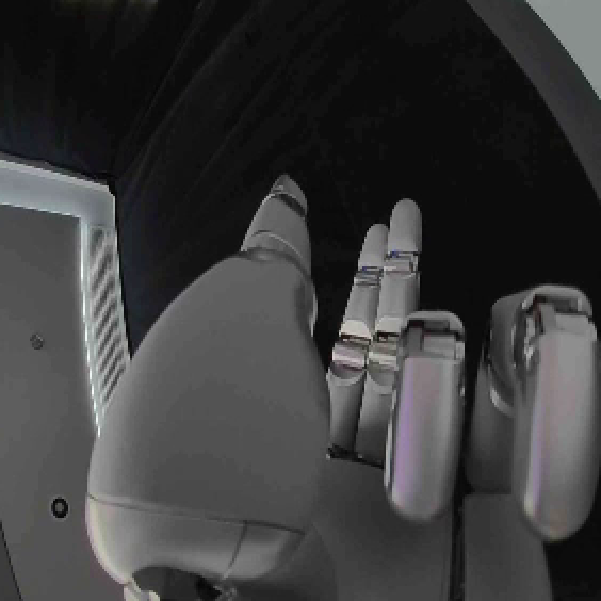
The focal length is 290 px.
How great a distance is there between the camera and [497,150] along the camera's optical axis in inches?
10.16

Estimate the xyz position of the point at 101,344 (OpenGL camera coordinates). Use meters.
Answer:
(-0.789, -0.144, -0.984)

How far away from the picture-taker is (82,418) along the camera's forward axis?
0.865 meters

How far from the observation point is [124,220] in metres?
1.145

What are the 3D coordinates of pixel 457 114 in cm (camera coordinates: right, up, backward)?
(18.8, 17.7, -28.9)

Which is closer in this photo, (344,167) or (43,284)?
(344,167)

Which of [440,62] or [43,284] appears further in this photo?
[43,284]

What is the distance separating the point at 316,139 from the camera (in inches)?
18.55

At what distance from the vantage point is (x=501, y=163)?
25.6cm

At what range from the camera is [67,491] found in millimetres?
740

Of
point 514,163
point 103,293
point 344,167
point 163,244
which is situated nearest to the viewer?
point 514,163

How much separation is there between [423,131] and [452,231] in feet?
0.369

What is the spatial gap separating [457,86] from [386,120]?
0.339 ft

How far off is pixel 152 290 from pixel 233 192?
0.447m

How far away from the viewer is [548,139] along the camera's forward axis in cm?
21.9

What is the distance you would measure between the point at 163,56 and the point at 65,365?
1.091 metres

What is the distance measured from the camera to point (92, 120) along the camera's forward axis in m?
1.053

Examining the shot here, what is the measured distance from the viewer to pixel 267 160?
535mm

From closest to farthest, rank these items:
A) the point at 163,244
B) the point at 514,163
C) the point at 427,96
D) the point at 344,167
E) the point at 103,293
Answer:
the point at 514,163 < the point at 427,96 < the point at 344,167 < the point at 163,244 < the point at 103,293

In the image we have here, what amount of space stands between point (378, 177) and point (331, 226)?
0.092m

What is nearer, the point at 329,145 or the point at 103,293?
the point at 329,145

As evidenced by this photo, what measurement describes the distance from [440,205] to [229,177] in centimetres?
47.0

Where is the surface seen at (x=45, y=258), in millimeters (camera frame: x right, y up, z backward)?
(-1104, 135, -962)
